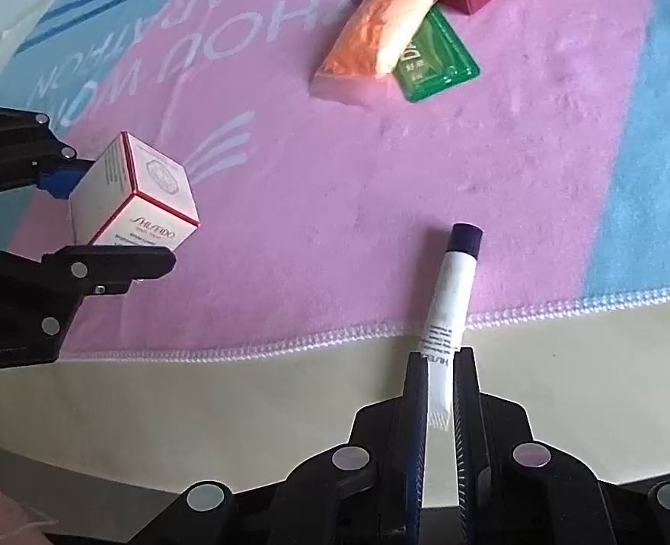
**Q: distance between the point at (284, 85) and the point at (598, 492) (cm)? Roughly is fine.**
26 cm

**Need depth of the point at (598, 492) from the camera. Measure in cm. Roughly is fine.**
6 cm

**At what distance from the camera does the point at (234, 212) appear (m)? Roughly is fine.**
0.24 m

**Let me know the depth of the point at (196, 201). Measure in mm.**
257 mm

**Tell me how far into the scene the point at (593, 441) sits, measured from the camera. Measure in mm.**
147 mm

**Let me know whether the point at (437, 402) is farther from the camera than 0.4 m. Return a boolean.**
false

